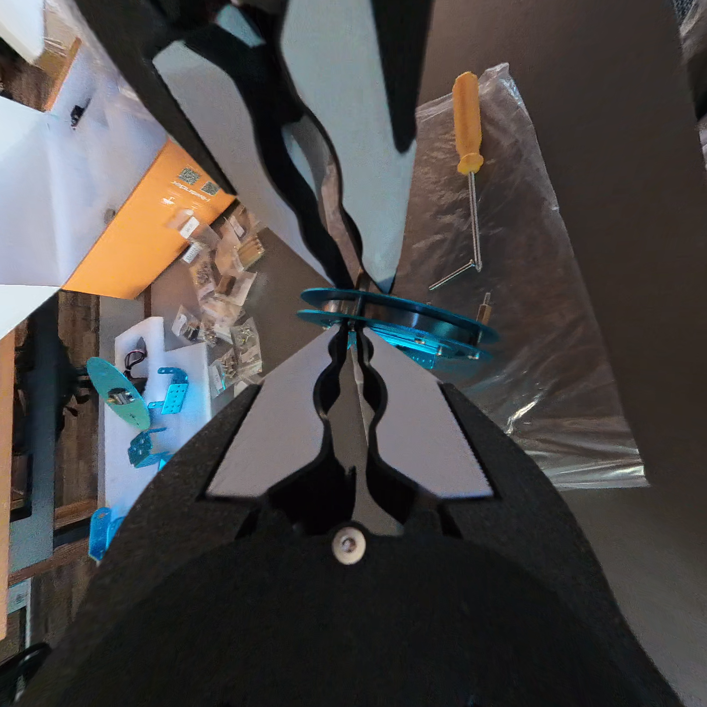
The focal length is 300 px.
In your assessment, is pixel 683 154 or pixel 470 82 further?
pixel 470 82

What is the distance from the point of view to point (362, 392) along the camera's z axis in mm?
264

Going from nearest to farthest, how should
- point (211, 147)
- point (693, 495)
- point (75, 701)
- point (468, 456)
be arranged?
point (75, 701)
point (468, 456)
point (211, 147)
point (693, 495)

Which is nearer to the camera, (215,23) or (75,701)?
(75,701)

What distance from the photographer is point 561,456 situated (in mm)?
190

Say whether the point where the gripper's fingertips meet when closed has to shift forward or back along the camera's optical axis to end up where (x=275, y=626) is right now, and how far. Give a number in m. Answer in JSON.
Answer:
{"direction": "back", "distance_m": 0.110}

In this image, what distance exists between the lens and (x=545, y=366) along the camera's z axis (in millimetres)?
196

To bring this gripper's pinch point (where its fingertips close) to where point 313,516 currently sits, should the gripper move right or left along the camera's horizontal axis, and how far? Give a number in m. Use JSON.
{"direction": "left", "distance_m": 0.034}

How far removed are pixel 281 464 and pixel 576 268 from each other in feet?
0.71

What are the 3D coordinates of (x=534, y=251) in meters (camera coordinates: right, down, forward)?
(0.123, -0.070, 0.202)

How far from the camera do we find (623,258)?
7.05 inches

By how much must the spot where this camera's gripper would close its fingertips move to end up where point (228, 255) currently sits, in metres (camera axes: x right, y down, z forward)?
(-0.149, -0.102, 0.202)

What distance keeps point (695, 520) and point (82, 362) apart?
303.4 centimetres

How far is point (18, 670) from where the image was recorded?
144.3 cm

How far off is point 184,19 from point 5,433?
1216 millimetres

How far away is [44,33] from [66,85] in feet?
8.28

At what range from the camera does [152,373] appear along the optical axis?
1.300ft

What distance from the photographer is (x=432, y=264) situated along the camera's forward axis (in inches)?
9.32

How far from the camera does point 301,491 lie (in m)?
0.07

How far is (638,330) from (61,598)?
396.5 cm

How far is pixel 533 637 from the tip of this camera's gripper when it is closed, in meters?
0.13

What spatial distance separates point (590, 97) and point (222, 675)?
30.7 centimetres

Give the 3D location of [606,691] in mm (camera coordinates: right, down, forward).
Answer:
(32, 43, 38)

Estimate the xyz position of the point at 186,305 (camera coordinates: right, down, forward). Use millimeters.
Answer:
(-226, -65, 402)

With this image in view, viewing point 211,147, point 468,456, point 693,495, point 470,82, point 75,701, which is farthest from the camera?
point 470,82

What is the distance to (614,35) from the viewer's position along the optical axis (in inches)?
7.30

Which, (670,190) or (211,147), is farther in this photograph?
(670,190)
